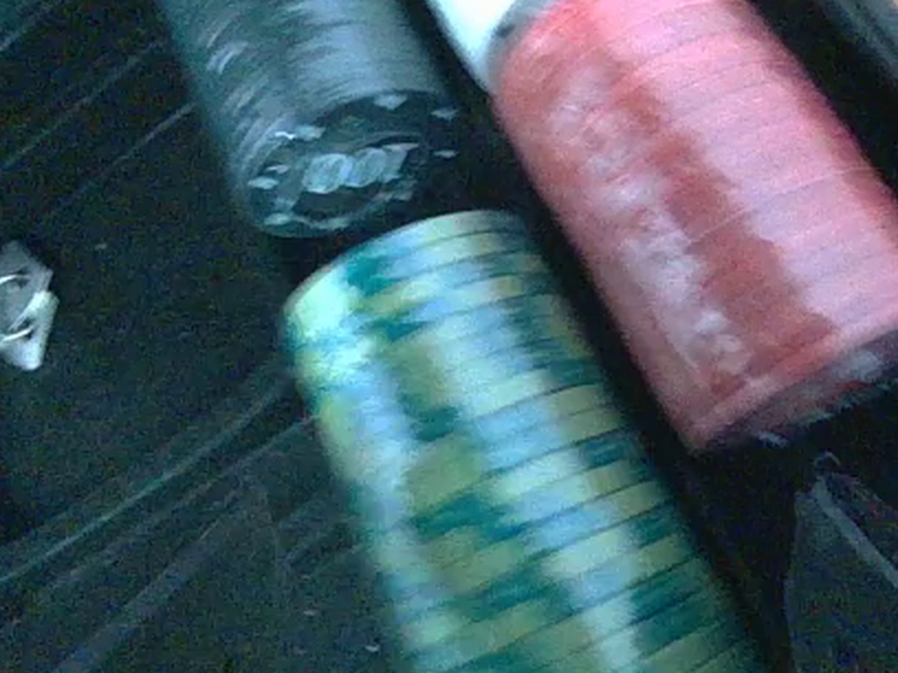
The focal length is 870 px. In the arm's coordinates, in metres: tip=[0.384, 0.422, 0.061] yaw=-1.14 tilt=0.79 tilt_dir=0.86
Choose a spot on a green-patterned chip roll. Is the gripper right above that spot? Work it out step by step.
Green-patterned chip roll: at (560, 614)
Where the gripper would land: (534, 524)
Error right in the picture ≈ 0.005 m
Error up in the picture ≈ -0.009 m
Picture right, in the arm's axes = (cos(yaw), sin(yaw)) = (cos(-1.14), sin(-1.14)) = (0.418, -0.909)
Picture up, in the arm's axes = (-sin(yaw), cos(yaw)) = (0.909, 0.418)
Move = error right × picture right + error up × picture up = 0.005 × (0.418, -0.909) + (-0.009) × (0.909, 0.418) = (-0.006, -0.008) m
Target = tip + move = (0.384, 0.422) + (-0.006, -0.008) = (0.378, 0.414) m
Distance to move = √((-0.006)² + (-0.008)²) = 0.010 m
Lined up (within 0.02 m)? 0.010 < 0.02, so yes
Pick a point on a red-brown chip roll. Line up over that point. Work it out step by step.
Red-brown chip roll: at (760, 269)
Where the gripper would land: (534, 524)
Error right in the picture ≈ 0.026 m
Error up in the picture ≈ 0.026 m
Picture right, in the arm's axes = (cos(yaw), sin(yaw)) = (cos(-1.14), sin(-1.14)) = (0.418, -0.909)
Picture up, in the arm's axes = (-sin(yaw), cos(yaw)) = (0.909, 0.418)
Move = error right × picture right + error up × picture up = 0.026 × (0.418, -0.909) + 0.026 × (0.909, 0.418) = (0.035, -0.013) m
Target = tip + move = (0.384, 0.422) + (0.035, -0.013) = (0.419, 0.409) m
Distance to move = √(0.035² + (-0.013)²) = 0.037 m
Lined up already (within 0.02 m)? 0.037 ≥ 0.02, so no
